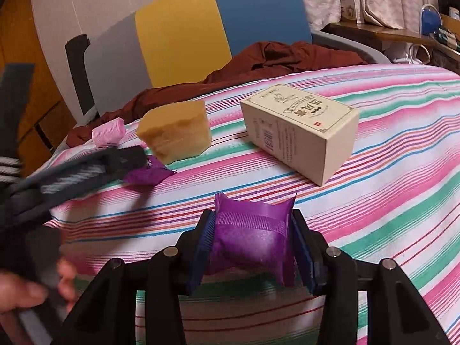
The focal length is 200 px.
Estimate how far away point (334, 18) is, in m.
0.784
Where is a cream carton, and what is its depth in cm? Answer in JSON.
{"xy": [305, 130], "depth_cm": 13.0}
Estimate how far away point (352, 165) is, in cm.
16.0
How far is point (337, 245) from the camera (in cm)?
11.3
